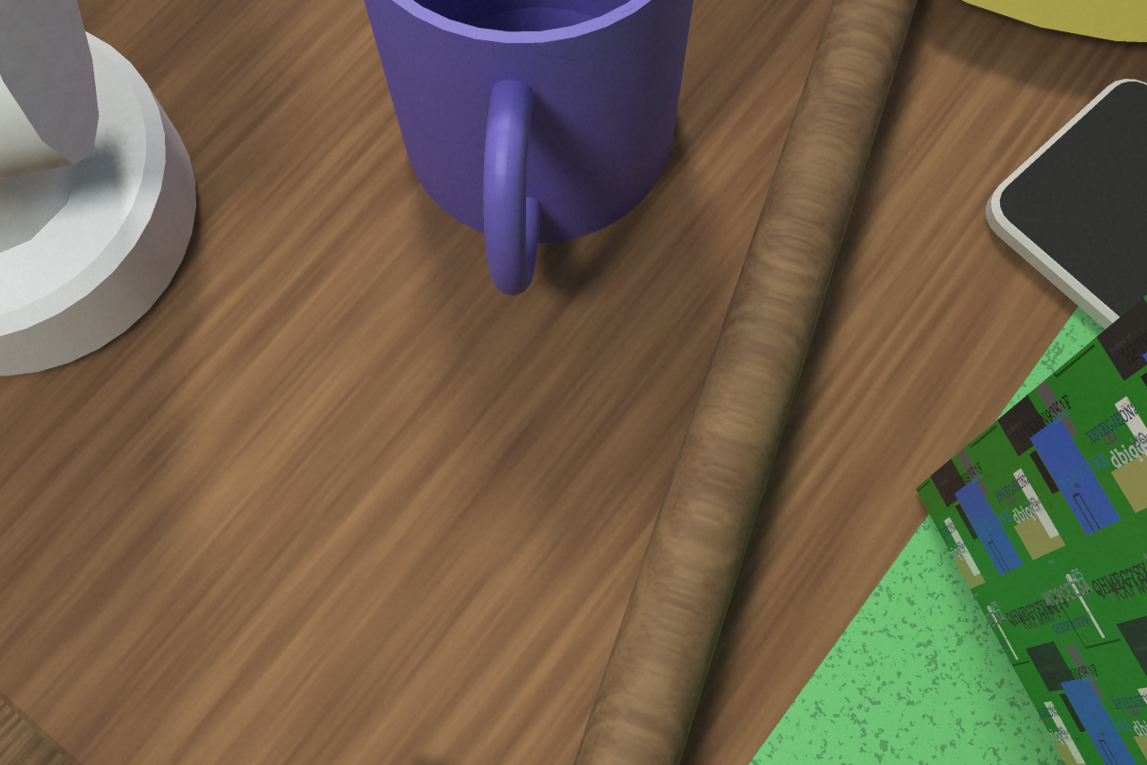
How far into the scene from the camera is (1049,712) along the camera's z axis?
0.291 metres

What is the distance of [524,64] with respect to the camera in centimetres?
25.8

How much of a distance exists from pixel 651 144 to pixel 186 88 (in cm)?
15.5

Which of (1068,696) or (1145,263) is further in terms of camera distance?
(1145,263)

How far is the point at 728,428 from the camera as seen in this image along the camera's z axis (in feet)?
0.980

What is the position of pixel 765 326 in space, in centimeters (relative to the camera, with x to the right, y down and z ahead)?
(5.2, -1.5, 30.8)

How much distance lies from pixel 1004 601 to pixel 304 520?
0.189 meters

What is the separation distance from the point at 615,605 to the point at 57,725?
15.2 centimetres

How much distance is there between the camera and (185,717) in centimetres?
30.1

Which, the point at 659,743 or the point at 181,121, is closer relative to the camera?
the point at 659,743

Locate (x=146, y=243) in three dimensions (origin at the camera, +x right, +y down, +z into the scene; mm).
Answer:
(-120, -39, 317)

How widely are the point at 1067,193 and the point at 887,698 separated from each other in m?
0.160

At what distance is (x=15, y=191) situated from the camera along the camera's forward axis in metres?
0.292

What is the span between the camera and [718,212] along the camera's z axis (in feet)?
1.144

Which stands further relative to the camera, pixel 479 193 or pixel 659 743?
pixel 479 193

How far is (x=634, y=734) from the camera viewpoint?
0.274m

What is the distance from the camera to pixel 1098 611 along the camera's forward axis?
246mm
